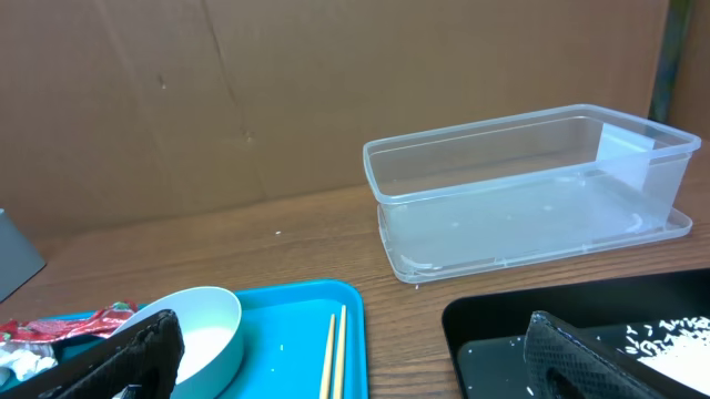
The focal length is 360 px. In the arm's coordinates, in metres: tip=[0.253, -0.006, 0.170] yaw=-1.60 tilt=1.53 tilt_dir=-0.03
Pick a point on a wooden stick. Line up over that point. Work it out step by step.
Wooden stick: pixel (331, 328)
Going straight down, the gripper lands: below the picture
Error right in the picture: about -0.051 m
Error up in the picture: about 0.175 m
Picture right, in the arm's axes = (cos(yaw), sin(yaw)) = (cos(-1.60), sin(-1.60)) = (-0.029, -1.000)
Picture up, in the arm's axes = (-sin(yaw), cos(yaw)) = (1.000, -0.029)
Move = error right * picture right + error up * picture up = -0.051 * (-0.029, -1.000) + 0.175 * (1.000, -0.029) = (0.176, 0.046) m
New position = tip + move = (0.253, -0.006) + (0.176, 0.046) = (0.429, 0.040) m
Length of the move = sqrt(0.176^2 + 0.046^2) = 0.182 m
Lined up to begin with (within 0.02 m)? 0.182 >= 0.02, so no
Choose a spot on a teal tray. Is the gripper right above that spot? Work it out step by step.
Teal tray: pixel (290, 309)
Going straight down, the gripper lands: below the picture
Error right in the picture: about -0.098 m
Error up in the picture: about 0.211 m
Picture right, in the arm's axes = (cos(yaw), sin(yaw)) = (cos(-1.60), sin(-1.60)) = (-0.029, -1.000)
Picture up, in the arm's axes = (-sin(yaw), cos(yaw)) = (1.000, -0.029)
Move = error right * picture right + error up * picture up = -0.098 * (-0.029, -1.000) + 0.211 * (1.000, -0.029) = (0.214, 0.092) m
New position = tip + move = (0.253, -0.006) + (0.214, 0.092) = (0.467, 0.086) m
Length of the move = sqrt(0.214^2 + 0.092^2) = 0.233 m
Lined up (within 0.02 m)? 0.233 >= 0.02, so no
